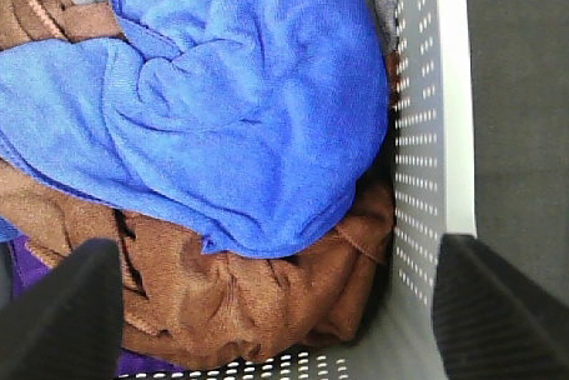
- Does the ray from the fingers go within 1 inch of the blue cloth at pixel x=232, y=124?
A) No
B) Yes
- A)
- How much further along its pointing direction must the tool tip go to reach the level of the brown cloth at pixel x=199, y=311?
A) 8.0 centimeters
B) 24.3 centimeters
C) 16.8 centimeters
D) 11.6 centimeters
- C)
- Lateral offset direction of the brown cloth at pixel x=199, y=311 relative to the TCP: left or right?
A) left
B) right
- A)
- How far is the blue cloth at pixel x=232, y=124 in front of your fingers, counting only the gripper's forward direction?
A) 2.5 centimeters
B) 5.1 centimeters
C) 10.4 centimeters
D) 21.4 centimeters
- D)
